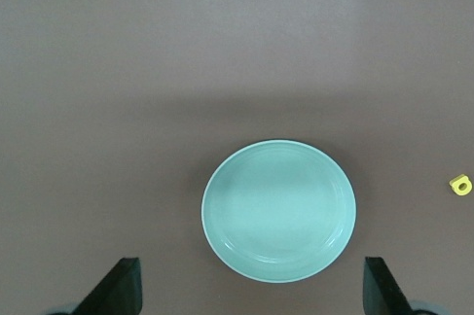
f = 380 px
<question>Would the gripper have to move left or right to meet the glossy mint plate seen at (279, 210)?</question>
<answer>Right, I think.</answer>
<question>How far does the arm still need to advance before the fingertips are even with the glossy mint plate seen at (279, 210)?</question>
<answer>33.4cm ahead.</answer>
